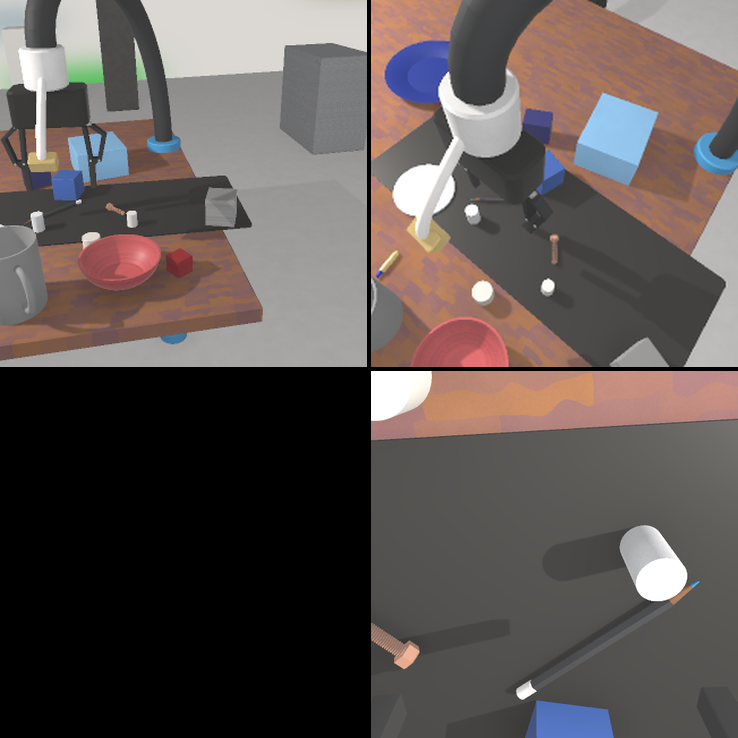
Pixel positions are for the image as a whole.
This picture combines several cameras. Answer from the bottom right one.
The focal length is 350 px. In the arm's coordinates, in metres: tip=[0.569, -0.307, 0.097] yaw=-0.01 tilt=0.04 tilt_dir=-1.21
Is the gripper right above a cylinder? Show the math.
Cylinder: at (653, 563)
Spot straight below the gripper: (546, 593)
Offset right in the picture ≈ 0.042 m
Offset up in the picture ≈ 0.034 m
Picture right, in the arm's axes = (cos(yaw), sin(yaw)) = (cos(-0.01), sin(-0.01)) = (1.000, -0.010)
Picture up, in the arm's axes = (-sin(yaw), cos(yaw)) = (0.010, 1.000)
Move = offset right × picture right + offset up × picture up = 0.042 × (1.000, -0.010) + 0.034 × (0.010, 1.000) = (0.042, 0.034) m
Goal = tip + move = (0.569, -0.307) + (0.042, 0.034) = (0.611, -0.273) m
Length of the move = √(0.042² + 0.034²) = 0.054 m
Lined up (within 0.02 m)? 0.054 ≥ 0.02, so no
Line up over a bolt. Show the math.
Bolt: at (380, 636)
Spot straight below the gripper: (546, 593)
Offset right in the picture ≈ -0.090 m
Offset up in the picture ≈ -0.020 m
Picture right, in the arm's axes = (cos(yaw), sin(yaw)) = (cos(-0.01), sin(-0.01)) = (1.000, -0.010)
Picture up, in the arm's axes = (-sin(yaw), cos(yaw)) = (0.010, 1.000)
Move = offset right × picture right + offset up × picture up = -0.090 × (1.000, -0.010) + (-0.020) × (0.010, 1.000) = (-0.090, -0.019) m
Goal = tip + move = (0.569, -0.307) + (-0.090, -0.019) = (0.479, -0.326) m
Length of the move = √((-0.090)² + (-0.019)²) = 0.092 m
Lined up to begin with (within 0.02 m)? 0.092 ≥ 0.02, so no
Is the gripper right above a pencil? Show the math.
Pencil: at (600, 643)
Spot straight below the gripper: (546, 593)
Offset right in the picture ≈ 0.029 m
Offset up in the picture ≈ -0.031 m
Picture right, in the arm's axes = (cos(yaw), sin(yaw)) = (cos(-0.01), sin(-0.01)) = (1.000, -0.010)
Picture up, in the arm's axes = (-sin(yaw), cos(yaw)) = (0.010, 1.000)
Move = offset right × picture right + offset up × picture up = 0.029 × (1.000, -0.010) + (-0.031) × (0.010, 1.000) = (0.029, -0.031) m
Goal = tip + move = (0.569, -0.307) + (0.029, -0.031) = (0.598, -0.338) m
Length of the move = √(0.029² + (-0.031)²) = 0.042 m
Lined up (within 0.02 m)? 0.042 ≥ 0.02, so no
